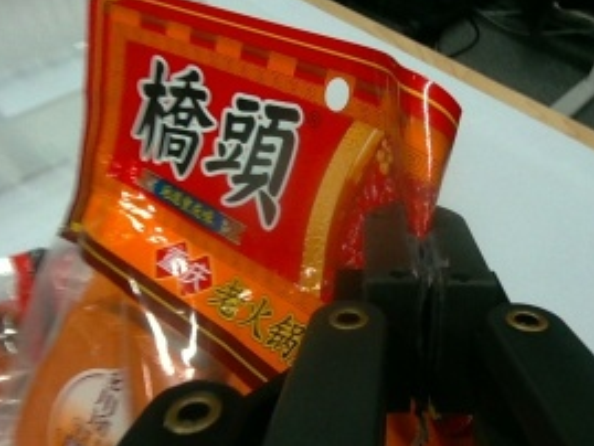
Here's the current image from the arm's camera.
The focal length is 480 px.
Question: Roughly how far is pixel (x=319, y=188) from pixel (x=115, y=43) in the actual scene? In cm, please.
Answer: approximately 8.1 centimeters

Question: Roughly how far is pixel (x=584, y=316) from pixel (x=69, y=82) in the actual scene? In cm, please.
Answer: approximately 42.8 centimeters

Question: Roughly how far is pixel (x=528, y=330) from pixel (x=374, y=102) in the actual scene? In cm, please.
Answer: approximately 5.8 centimeters

